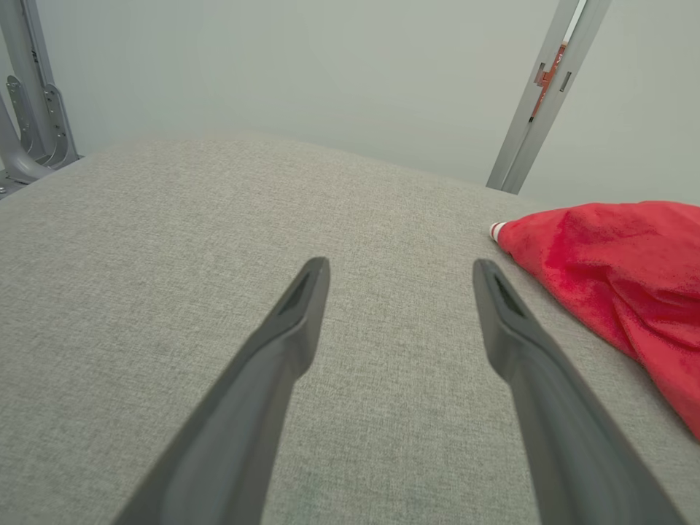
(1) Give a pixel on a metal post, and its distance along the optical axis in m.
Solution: <532, 117>, 0.649 metres
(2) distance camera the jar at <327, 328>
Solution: Not in view
